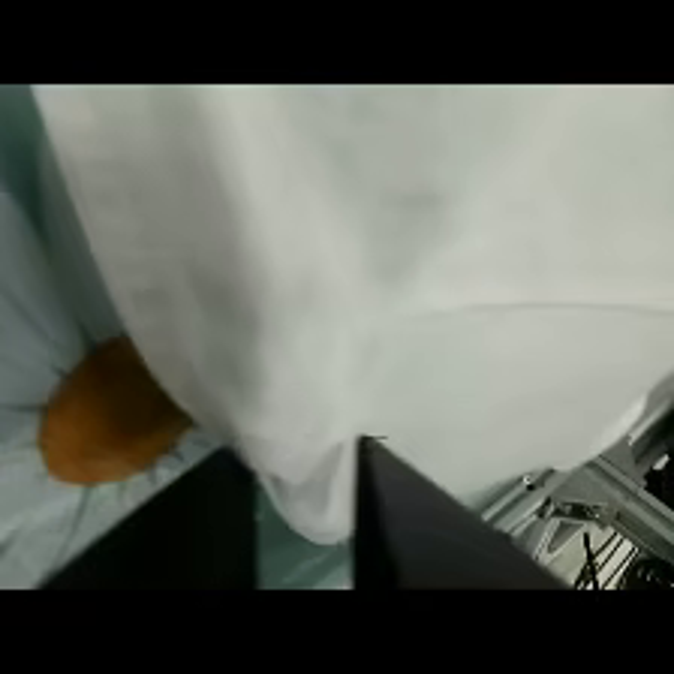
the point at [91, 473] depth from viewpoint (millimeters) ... 150
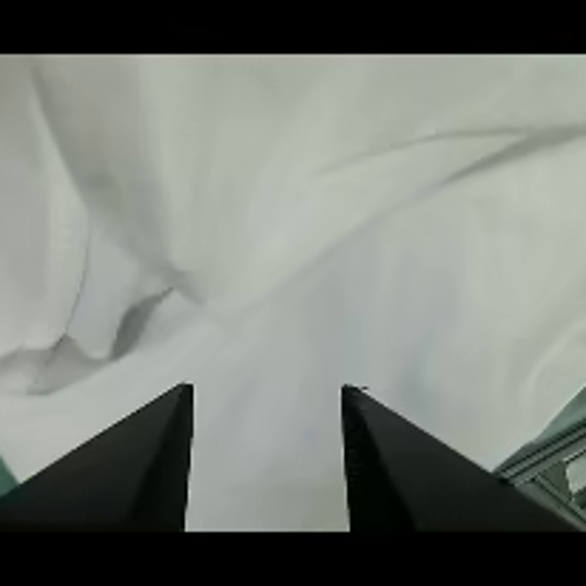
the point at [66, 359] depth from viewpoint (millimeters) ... 225
